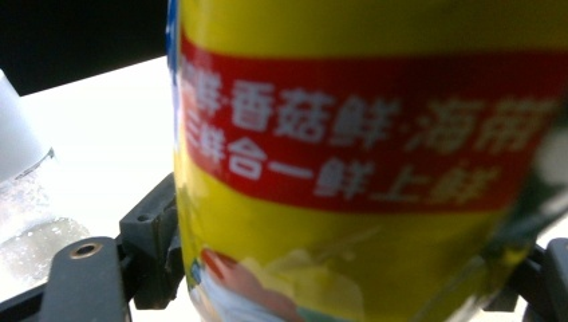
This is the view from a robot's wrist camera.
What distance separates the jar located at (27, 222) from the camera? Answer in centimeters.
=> Roughly 13.2 cm from the viewpoint.
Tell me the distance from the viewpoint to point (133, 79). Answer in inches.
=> About 16.6 in.
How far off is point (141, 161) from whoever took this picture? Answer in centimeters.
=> 24.2 cm or so.
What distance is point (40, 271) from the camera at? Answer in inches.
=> Looks like 5.7 in.
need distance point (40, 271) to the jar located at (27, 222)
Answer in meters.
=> approx 0.030 m
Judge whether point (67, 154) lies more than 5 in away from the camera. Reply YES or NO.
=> YES
